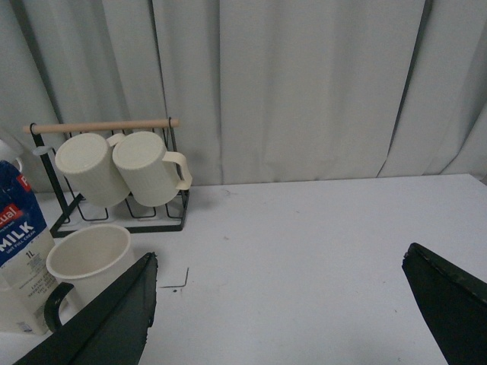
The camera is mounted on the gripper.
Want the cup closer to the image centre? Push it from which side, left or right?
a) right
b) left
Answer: b
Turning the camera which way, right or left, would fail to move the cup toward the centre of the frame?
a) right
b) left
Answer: a
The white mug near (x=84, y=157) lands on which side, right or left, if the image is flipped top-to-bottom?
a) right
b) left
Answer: b
